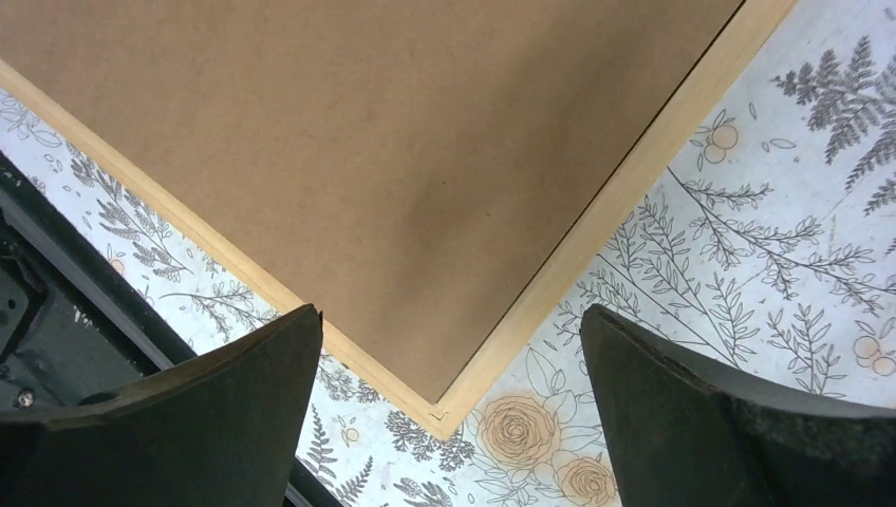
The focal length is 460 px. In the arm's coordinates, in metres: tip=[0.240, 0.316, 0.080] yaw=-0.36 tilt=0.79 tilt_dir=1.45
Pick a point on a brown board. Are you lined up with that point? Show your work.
Brown board: pixel (393, 137)
Spot straight below the gripper: (482, 284)
Offset right in the picture: about -0.041 m
Offset up in the picture: about 0.067 m
Picture right, in the arm's axes = (cos(yaw), sin(yaw)) = (cos(-0.36), sin(-0.36)) = (0.936, -0.352)
Picture up, in the arm's axes = (-sin(yaw), cos(yaw)) = (0.352, 0.936)
Move = offset right * picture right + offset up * picture up = -0.041 * (0.936, -0.352) + 0.067 * (0.352, 0.936) = (-0.015, 0.077) m
Goal = tip + move = (0.240, 0.316) + (-0.015, 0.077) = (0.225, 0.393) m
Length of the move = sqrt((-0.015)^2 + 0.077^2) = 0.078 m
Lined up (within 0.02 m)? 0.078 >= 0.02, so no
